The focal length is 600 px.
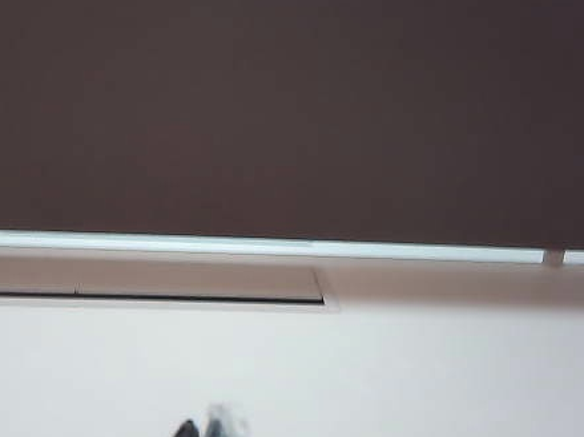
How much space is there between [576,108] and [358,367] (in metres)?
0.420

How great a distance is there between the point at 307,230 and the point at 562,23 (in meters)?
0.363

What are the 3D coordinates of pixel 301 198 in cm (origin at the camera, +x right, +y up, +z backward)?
(1.1, 2.4, -71.2)

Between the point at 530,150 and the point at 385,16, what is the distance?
237mm

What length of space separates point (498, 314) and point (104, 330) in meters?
0.391

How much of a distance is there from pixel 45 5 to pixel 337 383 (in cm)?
47.0

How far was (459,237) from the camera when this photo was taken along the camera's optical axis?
75.3 centimetres

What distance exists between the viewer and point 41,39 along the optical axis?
24.36 inches

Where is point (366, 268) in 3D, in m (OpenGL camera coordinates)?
(0.088, -0.060, -0.723)

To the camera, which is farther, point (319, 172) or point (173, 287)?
point (319, 172)

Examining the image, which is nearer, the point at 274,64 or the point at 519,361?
the point at 519,361

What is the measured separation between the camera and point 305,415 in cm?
44.6

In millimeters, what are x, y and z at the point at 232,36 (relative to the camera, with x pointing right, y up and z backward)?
(-64, 195, -640)

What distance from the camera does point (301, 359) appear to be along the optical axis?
517 millimetres

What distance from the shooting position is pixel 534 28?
674 mm

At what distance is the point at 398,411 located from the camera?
462 mm

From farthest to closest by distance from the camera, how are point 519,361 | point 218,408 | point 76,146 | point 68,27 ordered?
point 76,146, point 68,27, point 519,361, point 218,408

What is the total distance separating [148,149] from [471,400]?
1.364ft

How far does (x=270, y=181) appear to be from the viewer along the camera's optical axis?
2.298ft

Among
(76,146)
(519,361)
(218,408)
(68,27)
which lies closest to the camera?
(218,408)

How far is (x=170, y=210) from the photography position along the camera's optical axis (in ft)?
2.292

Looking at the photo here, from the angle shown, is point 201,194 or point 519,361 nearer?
point 519,361

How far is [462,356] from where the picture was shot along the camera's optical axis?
0.547m
